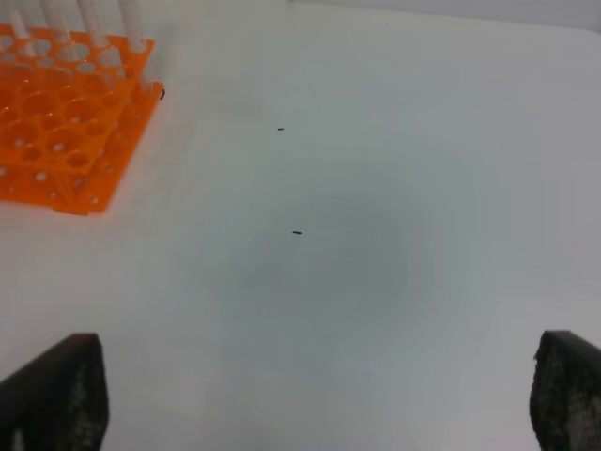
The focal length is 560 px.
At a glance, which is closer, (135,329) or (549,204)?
(135,329)

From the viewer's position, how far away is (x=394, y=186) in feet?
1.536

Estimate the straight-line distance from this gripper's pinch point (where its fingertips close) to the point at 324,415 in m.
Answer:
0.244

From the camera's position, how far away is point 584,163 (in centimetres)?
48.2

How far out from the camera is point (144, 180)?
1.554 feet

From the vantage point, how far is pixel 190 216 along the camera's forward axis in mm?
449

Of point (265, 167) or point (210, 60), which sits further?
point (210, 60)

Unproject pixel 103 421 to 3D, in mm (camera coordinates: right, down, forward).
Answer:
(-40, 40, 119)

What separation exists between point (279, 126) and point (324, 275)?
16.7cm

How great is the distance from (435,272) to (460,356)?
0.067 metres

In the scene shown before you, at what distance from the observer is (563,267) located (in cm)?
41.6

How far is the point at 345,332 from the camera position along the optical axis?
1.259ft

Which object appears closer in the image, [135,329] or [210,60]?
[135,329]

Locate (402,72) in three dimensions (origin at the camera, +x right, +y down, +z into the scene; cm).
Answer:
(10.3, -15.5, 56.3)

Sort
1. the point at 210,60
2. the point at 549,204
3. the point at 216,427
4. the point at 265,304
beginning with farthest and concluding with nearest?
the point at 210,60
the point at 549,204
the point at 265,304
the point at 216,427

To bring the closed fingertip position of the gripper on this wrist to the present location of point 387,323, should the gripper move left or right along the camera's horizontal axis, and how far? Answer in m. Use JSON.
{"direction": "right", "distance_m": 0.056}

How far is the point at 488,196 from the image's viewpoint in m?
0.460

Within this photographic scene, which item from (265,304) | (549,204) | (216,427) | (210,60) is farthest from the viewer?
(210,60)

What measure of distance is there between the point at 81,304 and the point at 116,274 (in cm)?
3.2

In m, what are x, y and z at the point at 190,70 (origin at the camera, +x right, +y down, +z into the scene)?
(-0.108, -0.158, 0.569)

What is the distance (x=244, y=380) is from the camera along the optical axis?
1.192ft

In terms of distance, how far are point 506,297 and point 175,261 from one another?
24.0 centimetres

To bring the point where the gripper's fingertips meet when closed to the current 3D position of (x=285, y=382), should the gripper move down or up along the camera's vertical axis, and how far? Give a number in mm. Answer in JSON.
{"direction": "down", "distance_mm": 67}

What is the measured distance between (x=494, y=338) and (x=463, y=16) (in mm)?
398

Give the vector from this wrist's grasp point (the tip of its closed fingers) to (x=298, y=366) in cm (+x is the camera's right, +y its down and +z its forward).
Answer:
(-0.5, 5.9, 24.9)

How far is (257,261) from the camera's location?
421 mm

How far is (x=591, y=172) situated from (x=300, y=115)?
0.253 meters
